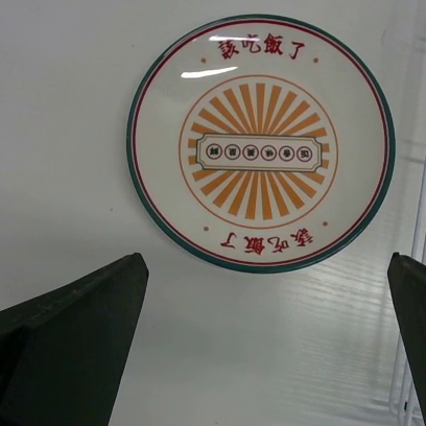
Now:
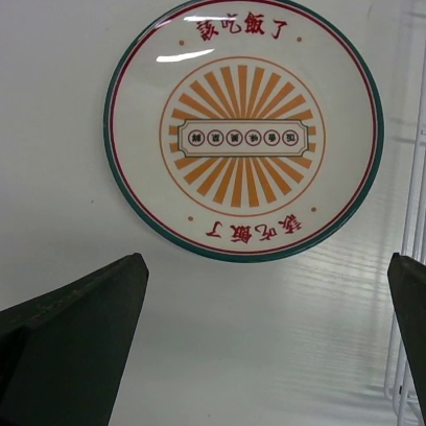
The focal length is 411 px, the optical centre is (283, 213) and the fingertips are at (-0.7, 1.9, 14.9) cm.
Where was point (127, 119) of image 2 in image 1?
[149, 131]
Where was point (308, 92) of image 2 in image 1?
[323, 111]
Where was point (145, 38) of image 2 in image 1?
[170, 54]
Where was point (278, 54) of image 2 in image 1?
[295, 74]
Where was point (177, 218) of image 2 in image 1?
[193, 228]
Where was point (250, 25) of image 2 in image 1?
[269, 46]
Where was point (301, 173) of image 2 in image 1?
[314, 189]
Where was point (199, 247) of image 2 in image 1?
[213, 257]
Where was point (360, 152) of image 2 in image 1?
[371, 170]
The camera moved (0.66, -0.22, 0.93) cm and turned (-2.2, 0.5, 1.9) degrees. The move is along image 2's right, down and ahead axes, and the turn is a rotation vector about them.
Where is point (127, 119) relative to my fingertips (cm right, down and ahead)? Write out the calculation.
Match in image 1: (149, 131)
Lens distortion: small
Corrected for the turn = (149, 131) rotated by (2.2, -0.5, -1.9) degrees = (141, 119)
Shift in x = 141 - 127 = 14 px
Pixels from centre = 141 - 283 = -142 px
Depth = (focal length * move right - pixels from centre * move ahead) / shift = (411 * 0.66 - (-142) * 0.93) / 14 = (271.26 - (-132.06)) / 14 = 403.32 / 14 = 28.8 cm
Right of the camera = (x - centre x) * depth / focal length = (127 - 283) * 28.8 / 411 = -10.9 cm
Down from the camera = (y - centre y) * depth / focal length = (119 - 213) * 28.8 / 411 = -6.6 cm
Offset = (right, down, depth) - fingertips = (-10.9, -6.6, 28.8) - (-0.7, 1.9, 14.9) = (-10.2, -8.5, 13.9) cm
Between the fingers? no
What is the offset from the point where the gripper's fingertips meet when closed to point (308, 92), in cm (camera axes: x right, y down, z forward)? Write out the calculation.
Match in image 1: (323, 111)
Lens distortion: small
Corrected for the turn = (323, 111) rotated by (2.2, -0.5, -1.9) degrees = (316, 93)
Shift in x = 316 - 308 = 8 px, too small to triangulate
Depth ≈ 31.5 cm
Right of the camera = (x - centre x) * depth / focal length = (308 - 283) * 31.5 / 411 = 1.9 cm
Down from the camera = (y - centre y) * depth / focal length = (92 - 213) * 31.5 / 411 = -9.3 cm
Offset = (right, down, depth) - fingertips = (1.9, -9.3, 31.5) - (-0.7, 1.9, 14.9) = (2.6, -11.2, 16.6) cm
Between the fingers? no
